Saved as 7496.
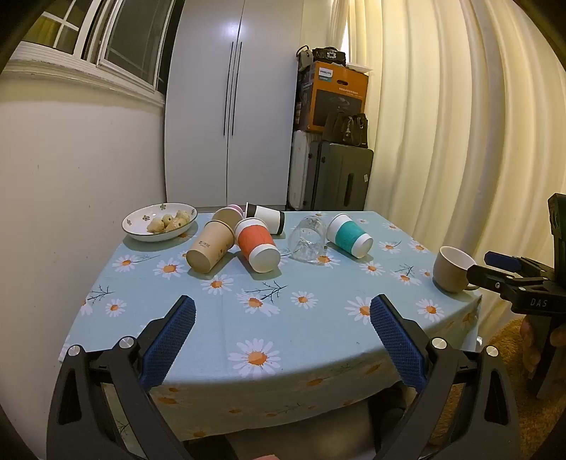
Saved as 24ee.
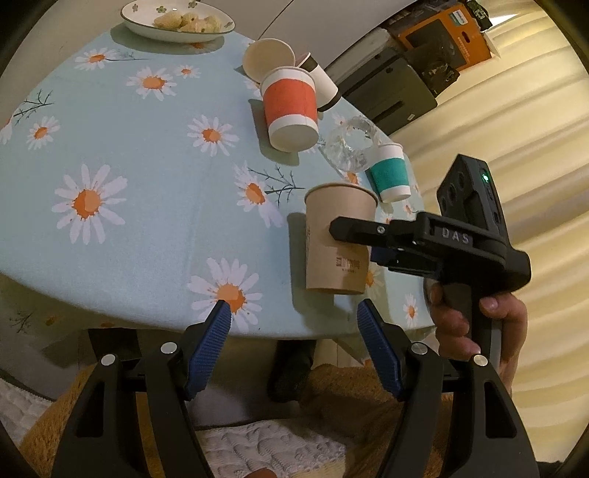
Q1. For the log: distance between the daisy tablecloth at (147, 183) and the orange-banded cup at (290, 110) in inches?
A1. 6.2 inches

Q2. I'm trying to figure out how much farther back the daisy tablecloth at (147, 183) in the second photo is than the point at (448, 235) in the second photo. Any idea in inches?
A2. It's 1.1 inches farther away.

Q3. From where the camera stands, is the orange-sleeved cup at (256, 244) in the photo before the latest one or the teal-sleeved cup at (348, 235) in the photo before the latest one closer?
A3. The orange-sleeved cup is nearer the lens.

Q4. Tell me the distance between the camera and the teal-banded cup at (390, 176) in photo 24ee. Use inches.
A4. It's roughly 13.4 inches from the lens.

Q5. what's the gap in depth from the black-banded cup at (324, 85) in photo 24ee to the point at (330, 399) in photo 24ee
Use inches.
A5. 4.3 inches behind.

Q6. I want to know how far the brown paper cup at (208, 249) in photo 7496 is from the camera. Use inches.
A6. Maybe 14.0 inches.

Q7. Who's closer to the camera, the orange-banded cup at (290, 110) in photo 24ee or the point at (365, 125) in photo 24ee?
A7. That's the orange-banded cup at (290, 110) in photo 24ee.

